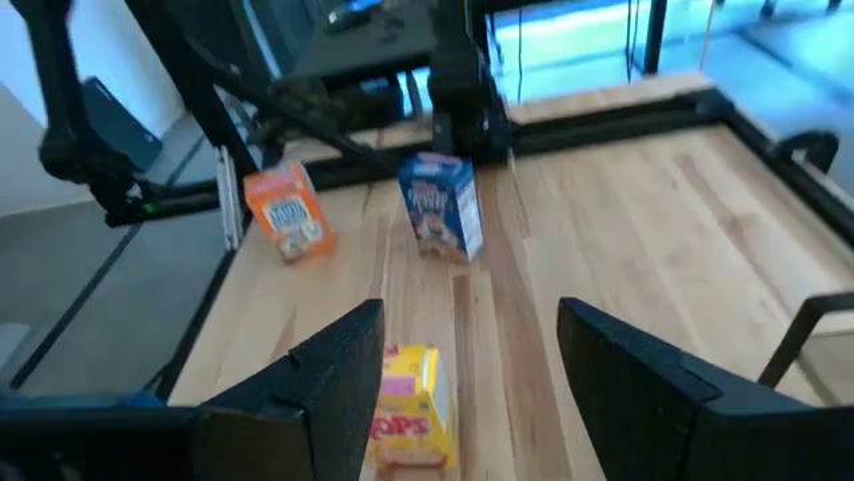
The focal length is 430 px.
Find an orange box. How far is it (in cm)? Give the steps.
Pixel: (283, 202)
Edge pixels: (270, 170), (304, 255)
Size in pixels = sqrt((304 - 270)^2 + (255 - 170)^2) = 92 px
Real size ≈ 12.2 cm
Distance = focal length * real size / size in pixels = 430 * 12.2 / 92 = 57.0 cm
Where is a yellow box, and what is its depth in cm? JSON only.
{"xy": [410, 441], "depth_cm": 32.8}
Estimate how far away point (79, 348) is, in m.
1.856
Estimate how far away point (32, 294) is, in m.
2.220
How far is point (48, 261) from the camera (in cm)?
243.3
